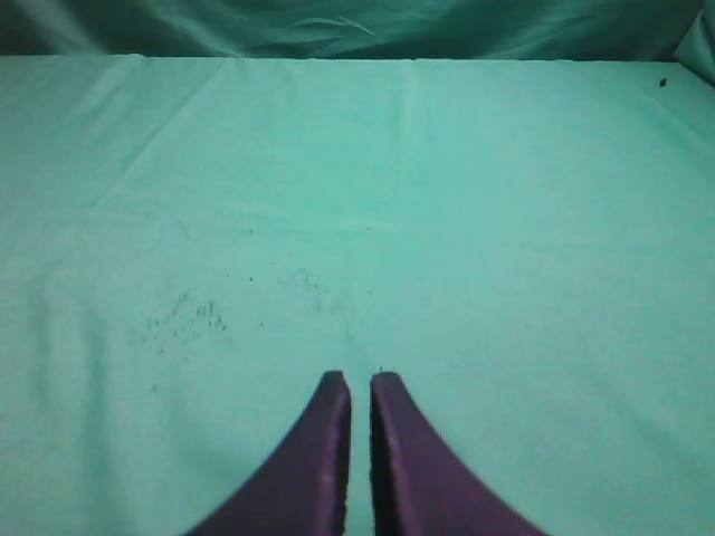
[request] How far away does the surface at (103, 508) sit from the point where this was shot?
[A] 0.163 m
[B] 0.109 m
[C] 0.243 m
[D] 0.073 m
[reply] [C] 0.243 m
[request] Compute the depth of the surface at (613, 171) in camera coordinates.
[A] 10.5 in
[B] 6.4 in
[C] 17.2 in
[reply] [C] 17.2 in
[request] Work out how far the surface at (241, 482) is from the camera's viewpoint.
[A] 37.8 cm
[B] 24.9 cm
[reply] [B] 24.9 cm
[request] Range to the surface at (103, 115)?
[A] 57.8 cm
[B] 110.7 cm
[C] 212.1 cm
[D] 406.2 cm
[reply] [A] 57.8 cm
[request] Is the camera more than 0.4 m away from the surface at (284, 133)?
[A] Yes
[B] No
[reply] [A] Yes
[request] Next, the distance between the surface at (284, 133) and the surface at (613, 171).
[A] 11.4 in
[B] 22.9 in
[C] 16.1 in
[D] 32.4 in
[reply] [A] 11.4 in
